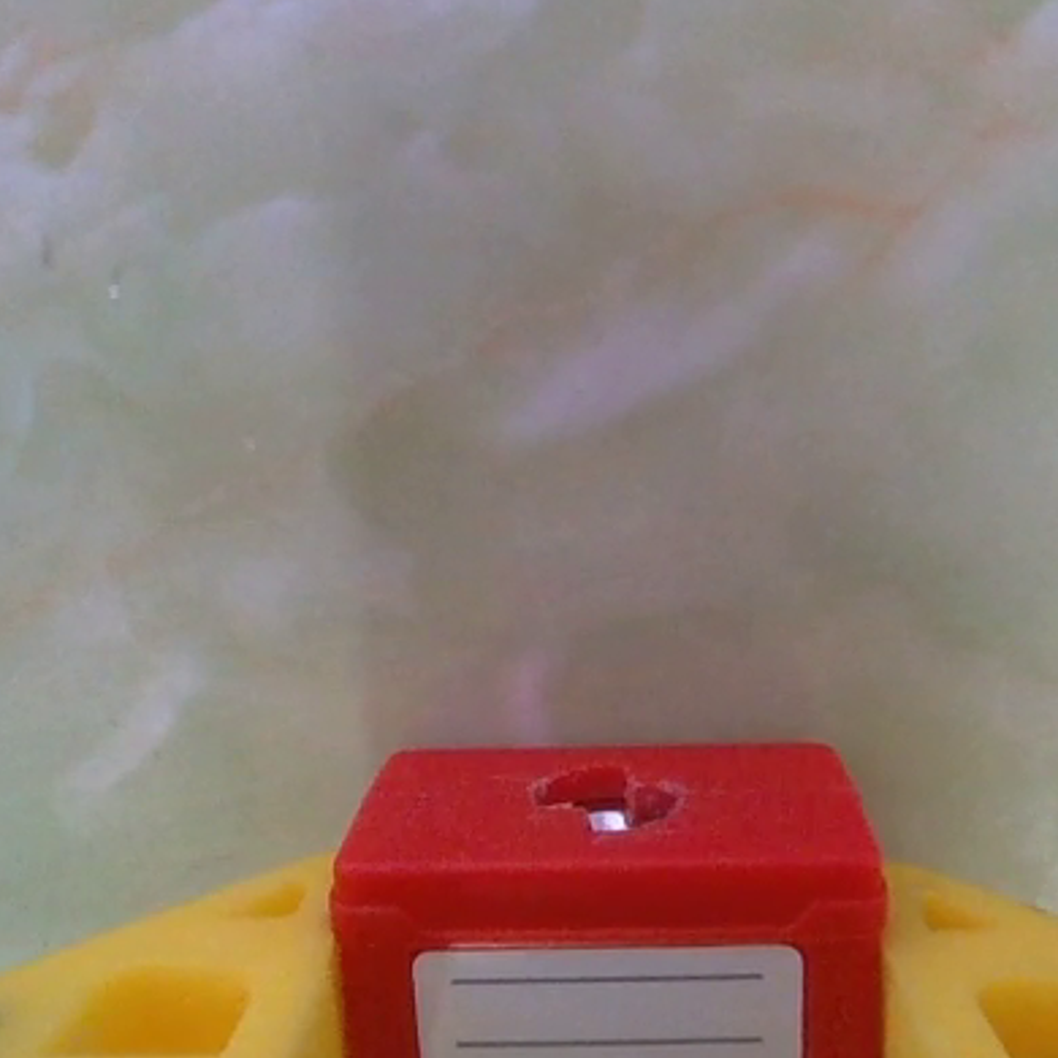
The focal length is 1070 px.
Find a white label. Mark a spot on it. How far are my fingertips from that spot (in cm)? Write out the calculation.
Where the fingertips would meet: at (614, 848), depth ≈ 9.5 cm
White label: at (562, 1056), depth ≈ 7.4 cm
Ahead = object depth − fingertip depth = 7.4 − 9.5 = -2.1 cm
Right of the fingertips ≈ -0.4 cm
Down from the fingertips ≈ 0.8 cm
Total distance = √(ahead² + right² + down²) = √((-2.1)² + (-0.4)² + 0.8²) = 2.3 cm
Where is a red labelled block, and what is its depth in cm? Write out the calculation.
Position in the image: (714, 855)
Edges: (340, 954), (880, 954)
Size in pixels = 880 − 340 = 540 px
Actual size ≈ 3.7 cm
Depth = focal length × actual size / size in pixels = 1070 × 3.7 / 540 = 7.3 cm
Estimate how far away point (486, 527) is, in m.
0.089
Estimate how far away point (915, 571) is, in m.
0.089
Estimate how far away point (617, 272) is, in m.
0.085
